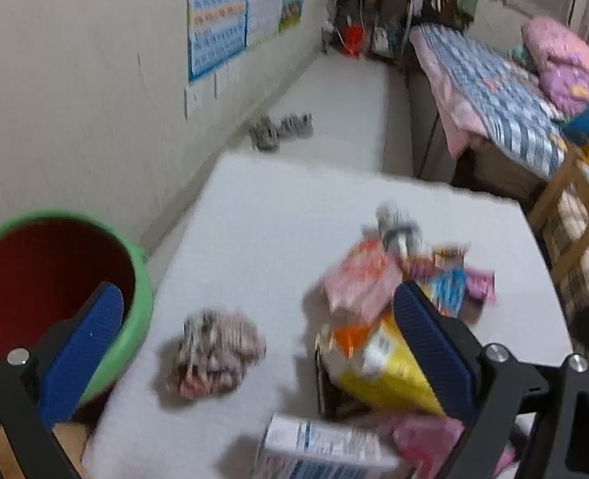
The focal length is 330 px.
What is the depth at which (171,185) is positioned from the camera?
897 mm

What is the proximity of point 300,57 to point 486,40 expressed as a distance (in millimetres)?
1836

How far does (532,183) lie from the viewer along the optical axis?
0.714 metres

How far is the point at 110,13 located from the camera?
0.425m

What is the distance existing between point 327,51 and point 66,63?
2.468 metres

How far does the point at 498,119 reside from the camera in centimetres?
66.8

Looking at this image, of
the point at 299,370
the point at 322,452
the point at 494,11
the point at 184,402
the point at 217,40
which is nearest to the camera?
the point at 322,452

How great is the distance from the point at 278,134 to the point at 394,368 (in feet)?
4.111

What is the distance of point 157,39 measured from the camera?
0.586 m

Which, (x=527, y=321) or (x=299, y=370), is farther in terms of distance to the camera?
(x=527, y=321)

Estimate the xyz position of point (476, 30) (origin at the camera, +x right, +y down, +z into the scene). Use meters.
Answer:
(1.668, -1.724, 2.182)

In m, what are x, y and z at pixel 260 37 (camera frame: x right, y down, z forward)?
(-0.121, -0.793, 1.140)

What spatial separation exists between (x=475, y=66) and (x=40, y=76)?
143.7 cm

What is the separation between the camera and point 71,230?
0.342 metres

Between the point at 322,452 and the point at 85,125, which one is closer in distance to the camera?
the point at 322,452

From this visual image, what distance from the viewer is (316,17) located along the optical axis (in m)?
1.921

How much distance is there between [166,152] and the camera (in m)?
0.810

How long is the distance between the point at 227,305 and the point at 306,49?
206.3 cm

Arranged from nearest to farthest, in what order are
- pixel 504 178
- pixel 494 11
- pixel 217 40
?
pixel 504 178
pixel 217 40
pixel 494 11

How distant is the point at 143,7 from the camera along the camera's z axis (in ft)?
1.622

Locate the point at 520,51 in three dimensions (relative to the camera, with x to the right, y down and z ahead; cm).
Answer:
(155.6, -114.6, 157.8)

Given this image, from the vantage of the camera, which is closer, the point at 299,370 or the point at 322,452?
the point at 322,452

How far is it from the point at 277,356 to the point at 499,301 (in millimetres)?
294
